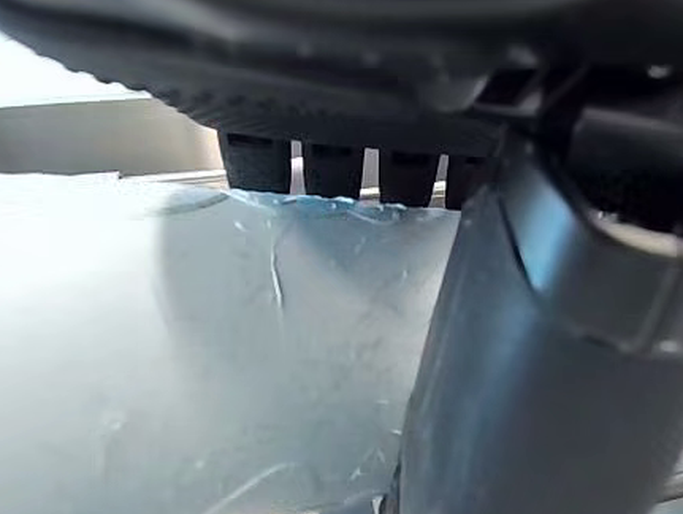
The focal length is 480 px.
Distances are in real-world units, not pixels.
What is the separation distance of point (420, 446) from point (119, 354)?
49 mm

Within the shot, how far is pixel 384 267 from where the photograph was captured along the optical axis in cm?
9.0

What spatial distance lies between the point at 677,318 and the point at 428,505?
4.2 cm

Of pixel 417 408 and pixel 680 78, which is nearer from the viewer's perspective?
pixel 680 78

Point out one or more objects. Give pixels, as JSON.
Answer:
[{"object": "pale grey-blue cup", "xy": [129, 389]}]

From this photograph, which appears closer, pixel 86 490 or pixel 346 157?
pixel 86 490

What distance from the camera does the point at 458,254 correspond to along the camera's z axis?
0.061 metres

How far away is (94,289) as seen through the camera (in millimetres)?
83

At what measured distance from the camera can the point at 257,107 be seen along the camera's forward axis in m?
0.074

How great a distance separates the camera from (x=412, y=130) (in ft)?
0.258

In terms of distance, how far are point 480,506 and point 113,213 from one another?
0.239ft

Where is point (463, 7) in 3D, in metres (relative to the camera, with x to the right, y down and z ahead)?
(0.012, -0.024, 0.045)

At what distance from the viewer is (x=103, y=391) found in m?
0.082

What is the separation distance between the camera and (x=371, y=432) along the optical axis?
0.084 m

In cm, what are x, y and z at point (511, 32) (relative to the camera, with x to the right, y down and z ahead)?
(1.7, -2.2, 4.6)

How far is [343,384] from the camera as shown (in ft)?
0.278

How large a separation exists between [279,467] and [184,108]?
5.9 centimetres

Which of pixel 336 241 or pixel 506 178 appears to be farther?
pixel 336 241
